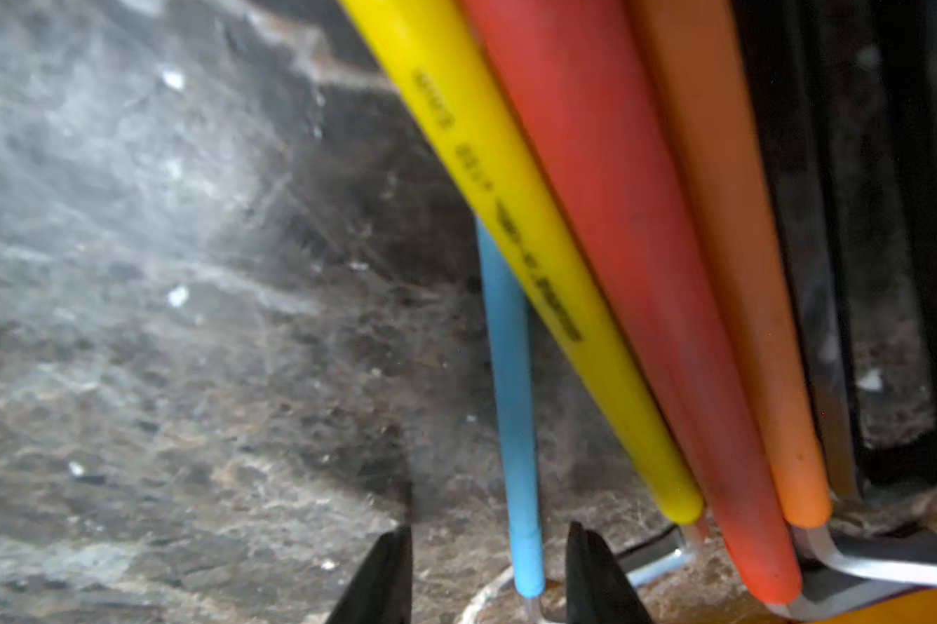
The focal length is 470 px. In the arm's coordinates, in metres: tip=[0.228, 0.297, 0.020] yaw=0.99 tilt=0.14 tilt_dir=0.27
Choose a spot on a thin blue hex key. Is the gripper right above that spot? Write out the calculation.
Thin blue hex key: pixel (515, 431)
Where the gripper would land: (482, 510)
Offset right in the picture ≈ 0.005 m
Offset up in the picture ≈ 0.026 m
Picture right, in the arm's axes = (cos(yaw), sin(yaw)) = (cos(0.99), sin(0.99)) = (0.549, 0.836)
Picture up, in the arm's axes = (-sin(yaw), cos(yaw)) = (-0.836, 0.549)
Move = offset right × picture right + offset up × picture up = 0.005 × (0.549, 0.836) + 0.026 × (-0.836, 0.549) = (-0.019, 0.018) m
Target = tip + move = (0.228, 0.297) + (-0.019, 0.018) = (0.209, 0.315) m
Distance to move = √((-0.019)² + 0.018²) = 0.026 m
Lined up (within 0.02 m)? 0.026 ≥ 0.02, so no
